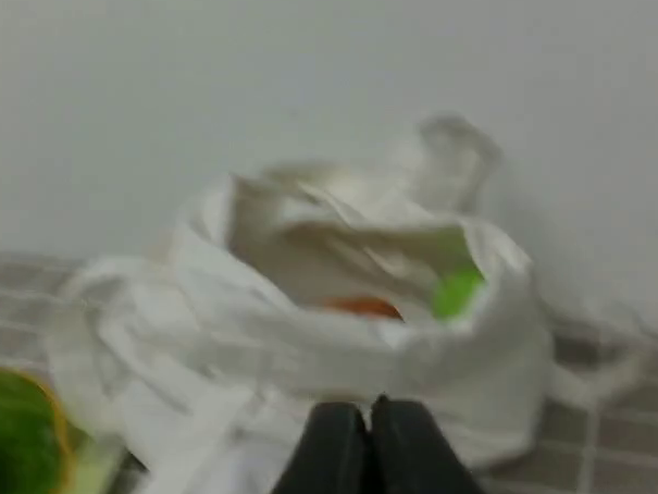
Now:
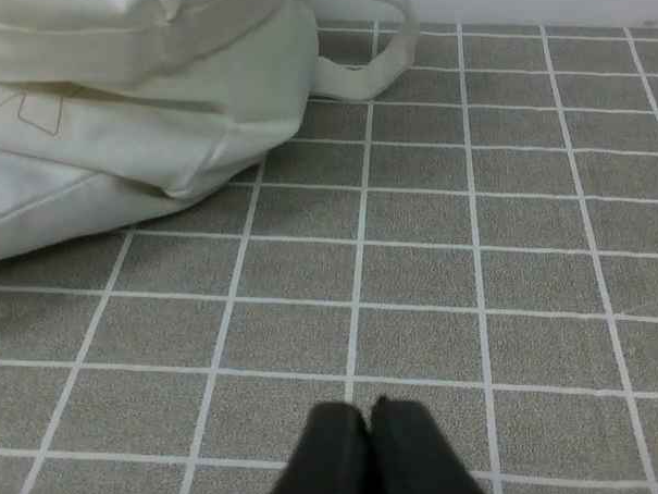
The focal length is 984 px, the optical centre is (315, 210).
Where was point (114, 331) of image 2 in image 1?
out of view
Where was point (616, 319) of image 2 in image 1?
out of view
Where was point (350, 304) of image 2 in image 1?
out of view
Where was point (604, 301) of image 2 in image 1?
out of view
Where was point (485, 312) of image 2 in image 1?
out of view
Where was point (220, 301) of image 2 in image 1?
out of view
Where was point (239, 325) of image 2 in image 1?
out of view
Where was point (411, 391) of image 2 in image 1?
out of view
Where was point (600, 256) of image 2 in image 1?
out of view
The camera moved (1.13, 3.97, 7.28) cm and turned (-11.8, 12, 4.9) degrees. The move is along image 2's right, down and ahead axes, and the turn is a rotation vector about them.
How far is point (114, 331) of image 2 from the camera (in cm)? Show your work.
Same point in image 1: out of view, so can't triangulate
Estimated depth ~ 34.7 cm
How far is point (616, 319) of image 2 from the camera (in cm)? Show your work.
Same point in image 1: out of view, so can't triangulate
Estimated depth ~ 35.8 cm
